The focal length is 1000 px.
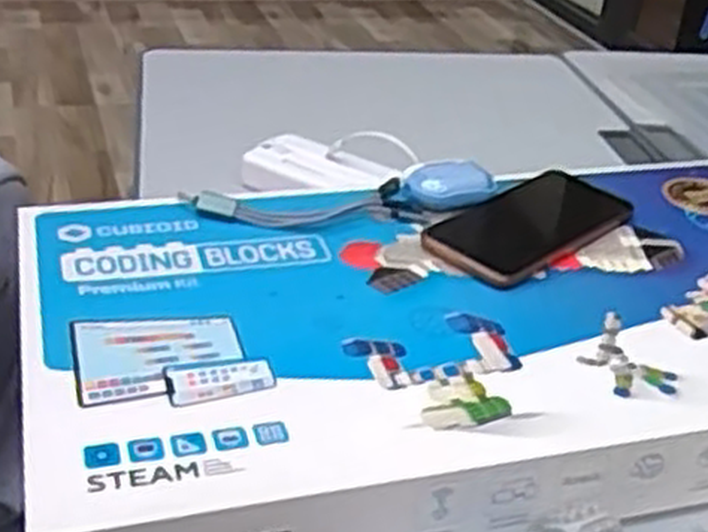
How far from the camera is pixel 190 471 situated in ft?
1.555

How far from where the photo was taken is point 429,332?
0.592 metres

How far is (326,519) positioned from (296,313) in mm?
154

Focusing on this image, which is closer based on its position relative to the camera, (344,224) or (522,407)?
(522,407)

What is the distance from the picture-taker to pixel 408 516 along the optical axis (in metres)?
0.491

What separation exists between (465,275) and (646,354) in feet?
0.407

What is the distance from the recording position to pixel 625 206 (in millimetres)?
730

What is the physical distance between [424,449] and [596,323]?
0.542 feet

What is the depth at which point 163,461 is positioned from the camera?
477 millimetres

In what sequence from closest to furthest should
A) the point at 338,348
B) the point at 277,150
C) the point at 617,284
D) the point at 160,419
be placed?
1. the point at 160,419
2. the point at 338,348
3. the point at 617,284
4. the point at 277,150

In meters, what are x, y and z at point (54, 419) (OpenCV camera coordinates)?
(-0.145, 0.074, 0.493)

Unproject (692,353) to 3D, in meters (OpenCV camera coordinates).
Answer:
(0.200, 0.051, 0.593)

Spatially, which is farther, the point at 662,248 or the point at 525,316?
the point at 662,248

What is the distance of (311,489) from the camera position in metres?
0.467

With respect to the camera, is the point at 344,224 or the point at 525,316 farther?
the point at 344,224

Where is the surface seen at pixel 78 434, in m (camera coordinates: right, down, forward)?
(-0.132, 0.080, 0.487)

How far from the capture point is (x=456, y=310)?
612mm

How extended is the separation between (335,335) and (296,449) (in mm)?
99

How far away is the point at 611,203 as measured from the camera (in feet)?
2.391

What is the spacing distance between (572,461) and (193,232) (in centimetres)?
28.7

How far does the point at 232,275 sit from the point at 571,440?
23.6 centimetres

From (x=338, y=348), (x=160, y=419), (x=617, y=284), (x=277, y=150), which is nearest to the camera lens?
(x=160, y=419)

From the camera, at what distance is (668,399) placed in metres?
0.549
